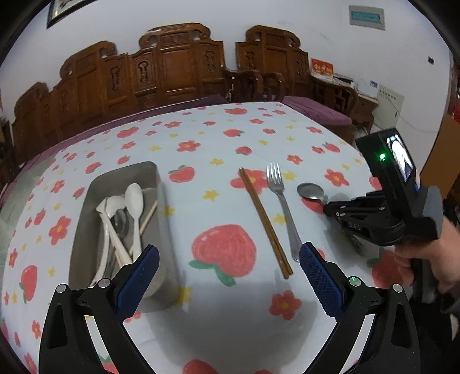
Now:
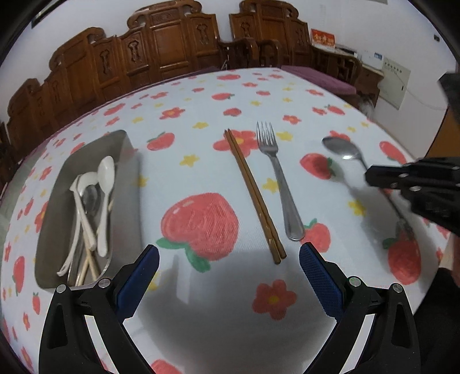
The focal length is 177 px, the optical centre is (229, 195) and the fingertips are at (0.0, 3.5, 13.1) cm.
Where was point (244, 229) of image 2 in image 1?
[260, 253]
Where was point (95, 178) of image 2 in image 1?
[122, 202]
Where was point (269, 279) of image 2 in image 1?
[280, 290]
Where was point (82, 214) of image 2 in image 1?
[113, 235]
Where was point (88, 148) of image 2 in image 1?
[115, 173]
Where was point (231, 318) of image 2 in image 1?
[253, 320]
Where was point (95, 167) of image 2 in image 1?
[122, 191]
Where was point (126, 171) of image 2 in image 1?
[155, 200]
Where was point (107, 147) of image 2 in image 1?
[134, 175]
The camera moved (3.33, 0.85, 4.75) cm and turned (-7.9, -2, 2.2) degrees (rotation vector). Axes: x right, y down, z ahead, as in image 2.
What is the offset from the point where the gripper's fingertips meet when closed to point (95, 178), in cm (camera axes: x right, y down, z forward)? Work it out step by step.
Same point in image 1: (122, 202)
Lens distortion: too large to triangulate
Depth ≈ 20.1 cm
Right of the camera ≈ -19.4 cm
Down from the camera ≈ -2.5 cm
Offset = (right, down, depth) - fingertips = (-19.4, -2.5, 20.1) - (0.0, 3.5, 13.1) = (-19.4, -6.0, 7.0) cm
Would closing now pinch that exact spot? no
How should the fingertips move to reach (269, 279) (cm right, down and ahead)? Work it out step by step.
Same point in image 1: (280, 290)
Lens distortion: too large to triangulate
Depth ≈ 13.4 cm
Right of the camera ≈ 3.3 cm
Down from the camera ≈ 7.0 cm
Offset = (right, down, depth) - fingertips = (3.3, 7.0, 13.4) - (0.0, 3.5, 13.1) = (3.3, 3.5, 0.3) cm
Would closing now pinch that exact spot? no
